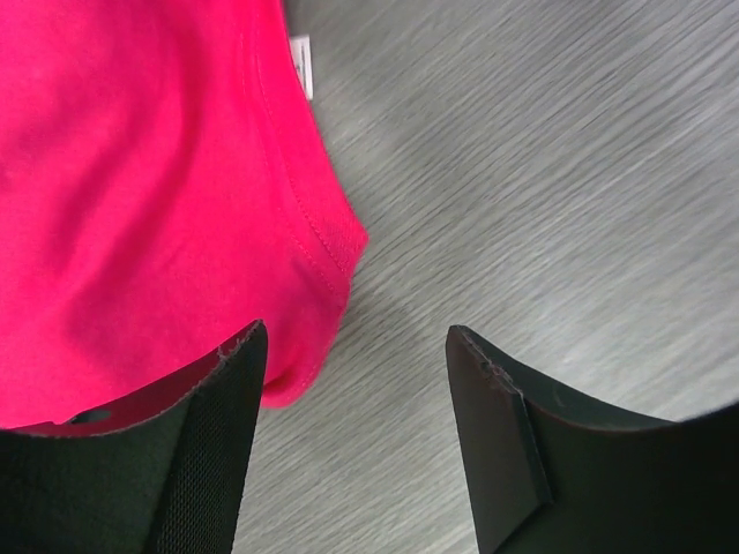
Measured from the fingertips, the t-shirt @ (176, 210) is 10.5 cm away.
